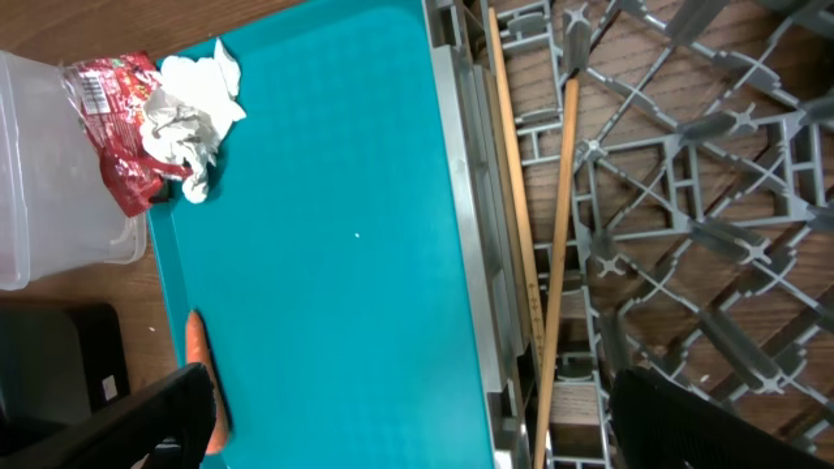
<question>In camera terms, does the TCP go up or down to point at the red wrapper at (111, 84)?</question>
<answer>It has to go up to point at the red wrapper at (111, 84).</answer>
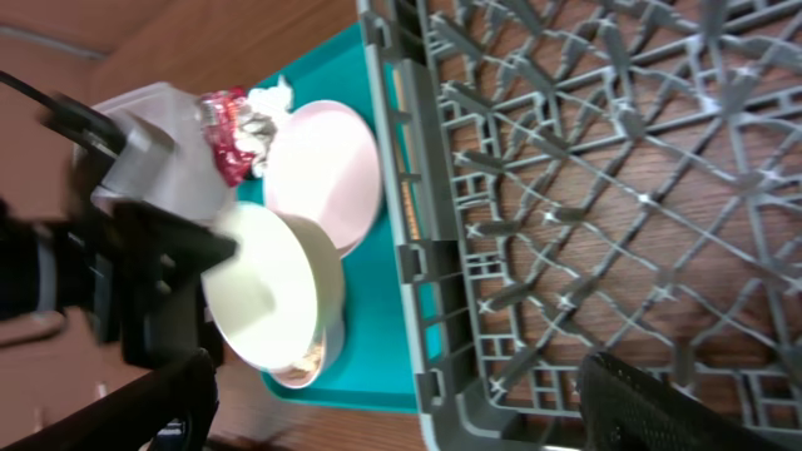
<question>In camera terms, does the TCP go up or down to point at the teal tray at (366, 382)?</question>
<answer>It has to go down to point at the teal tray at (366, 382).</answer>
